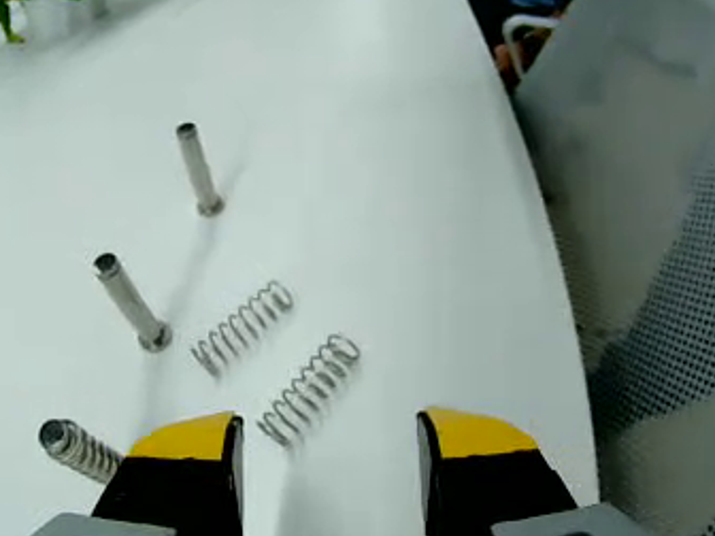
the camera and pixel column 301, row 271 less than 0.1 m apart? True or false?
false
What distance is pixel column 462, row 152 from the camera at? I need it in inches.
around 11.3 in
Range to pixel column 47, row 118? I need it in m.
around 0.343 m
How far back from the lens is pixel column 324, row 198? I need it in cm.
around 26.2 cm
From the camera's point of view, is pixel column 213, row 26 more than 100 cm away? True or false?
false
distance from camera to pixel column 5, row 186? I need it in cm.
around 28.1 cm
